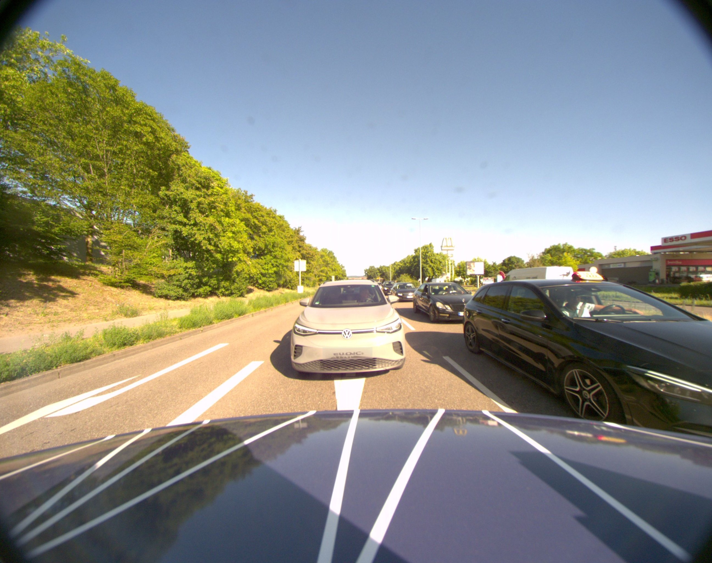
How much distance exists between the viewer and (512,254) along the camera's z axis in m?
64.6

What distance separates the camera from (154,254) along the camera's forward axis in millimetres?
16730

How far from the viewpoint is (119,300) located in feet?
39.7

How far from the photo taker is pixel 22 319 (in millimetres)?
8130

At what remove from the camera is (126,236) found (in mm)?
15719

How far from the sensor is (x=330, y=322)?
13.6 ft

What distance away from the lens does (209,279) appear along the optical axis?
1710 cm

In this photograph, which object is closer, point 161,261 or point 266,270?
point 161,261

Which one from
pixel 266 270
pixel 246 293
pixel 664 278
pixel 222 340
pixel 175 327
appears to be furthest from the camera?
pixel 664 278

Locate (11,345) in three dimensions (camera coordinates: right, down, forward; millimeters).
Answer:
(-8891, 1584, 6430)

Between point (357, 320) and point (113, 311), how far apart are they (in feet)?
40.4

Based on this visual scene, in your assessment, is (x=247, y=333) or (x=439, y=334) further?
(x=247, y=333)

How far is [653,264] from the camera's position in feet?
115

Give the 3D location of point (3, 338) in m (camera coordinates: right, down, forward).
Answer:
(-9.79, 1.51, 6.91)

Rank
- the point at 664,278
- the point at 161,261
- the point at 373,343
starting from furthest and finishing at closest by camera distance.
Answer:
the point at 664,278, the point at 161,261, the point at 373,343

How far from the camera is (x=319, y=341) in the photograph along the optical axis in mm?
3631

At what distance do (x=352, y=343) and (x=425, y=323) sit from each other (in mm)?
6751

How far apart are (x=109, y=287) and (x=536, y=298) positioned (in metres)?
17.8

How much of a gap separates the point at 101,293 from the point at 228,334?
8268 mm

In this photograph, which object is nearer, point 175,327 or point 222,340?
point 222,340

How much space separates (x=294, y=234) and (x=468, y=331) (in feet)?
132

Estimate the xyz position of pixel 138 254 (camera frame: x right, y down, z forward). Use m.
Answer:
(-12.62, -1.69, 14.44)

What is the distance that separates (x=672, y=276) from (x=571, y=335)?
172 ft
